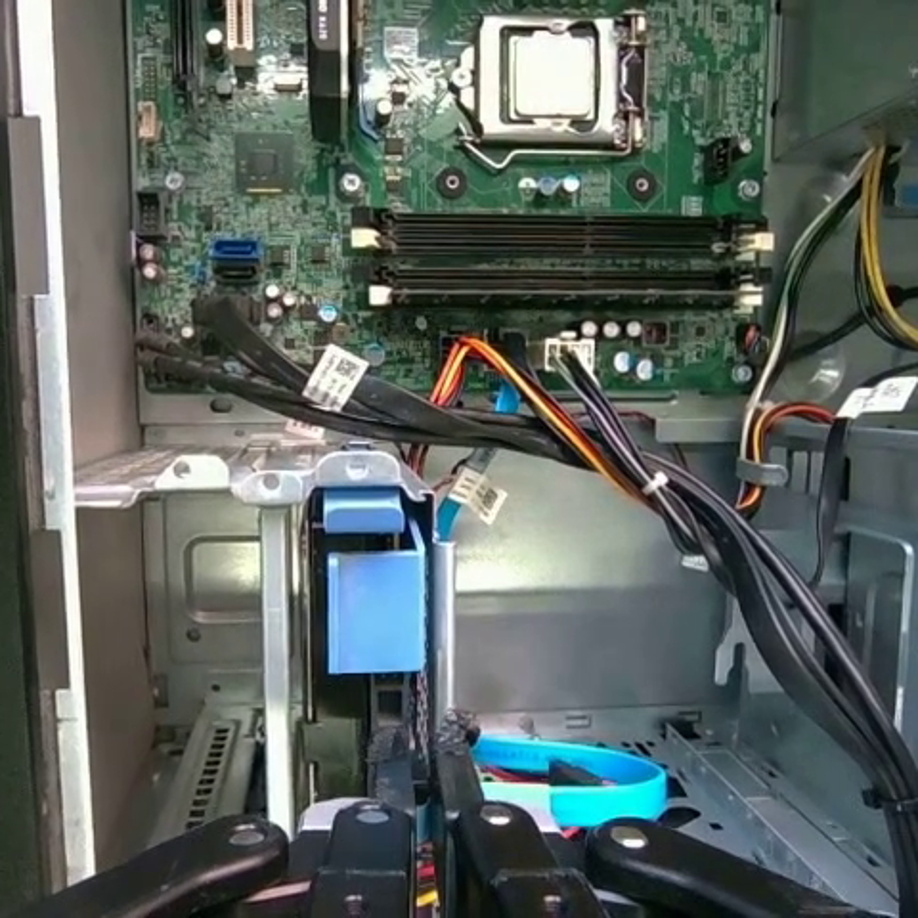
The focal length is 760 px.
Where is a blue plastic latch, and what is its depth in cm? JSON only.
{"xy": [375, 588], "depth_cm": 16.2}
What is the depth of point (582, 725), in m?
0.332
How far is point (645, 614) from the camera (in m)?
0.334
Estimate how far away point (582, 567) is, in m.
0.330
